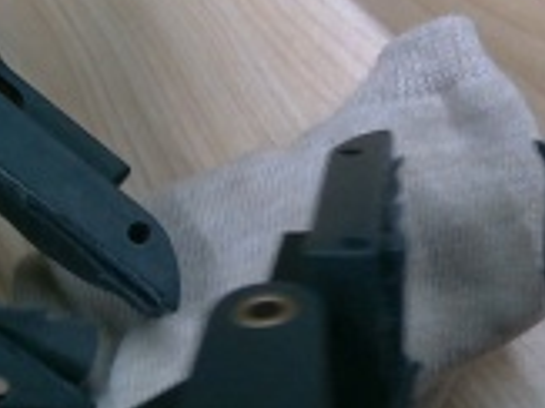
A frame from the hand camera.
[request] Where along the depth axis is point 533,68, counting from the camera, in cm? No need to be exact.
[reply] About 16 cm
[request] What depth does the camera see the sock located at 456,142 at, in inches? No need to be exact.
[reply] About 4 in
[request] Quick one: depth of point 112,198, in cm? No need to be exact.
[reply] About 11 cm
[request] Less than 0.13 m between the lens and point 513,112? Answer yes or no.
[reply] Yes
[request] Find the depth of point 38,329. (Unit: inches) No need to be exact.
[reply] About 4 in
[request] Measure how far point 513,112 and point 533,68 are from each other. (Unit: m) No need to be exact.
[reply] About 0.08 m
